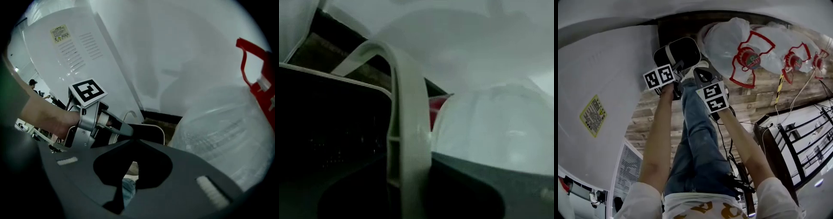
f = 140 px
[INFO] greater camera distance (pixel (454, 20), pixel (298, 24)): Pixel (454, 20).
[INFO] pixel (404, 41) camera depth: 30.3 centimetres.
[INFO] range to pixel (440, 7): 20.5 centimetres.
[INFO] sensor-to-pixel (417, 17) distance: 23.4 centimetres.
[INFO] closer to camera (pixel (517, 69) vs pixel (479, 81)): Pixel (517, 69).
